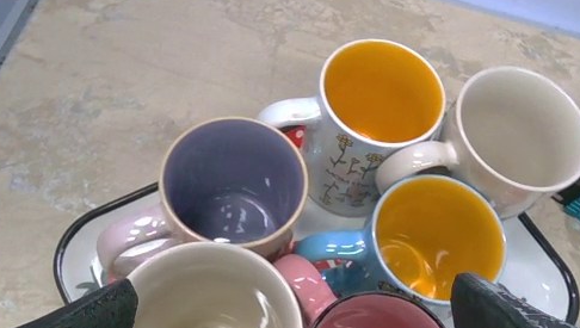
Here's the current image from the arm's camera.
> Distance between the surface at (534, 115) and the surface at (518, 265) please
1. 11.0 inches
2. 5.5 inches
2
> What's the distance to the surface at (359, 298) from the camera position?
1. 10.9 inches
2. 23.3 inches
1
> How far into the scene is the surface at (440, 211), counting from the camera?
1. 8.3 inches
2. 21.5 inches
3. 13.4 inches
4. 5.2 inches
3
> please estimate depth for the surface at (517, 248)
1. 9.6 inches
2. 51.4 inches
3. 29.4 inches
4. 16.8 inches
4
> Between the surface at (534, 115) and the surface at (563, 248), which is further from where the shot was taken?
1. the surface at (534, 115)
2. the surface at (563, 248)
2
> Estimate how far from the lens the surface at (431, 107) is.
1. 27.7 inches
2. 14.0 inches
2
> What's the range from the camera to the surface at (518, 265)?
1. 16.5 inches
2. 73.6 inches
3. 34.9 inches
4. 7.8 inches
1
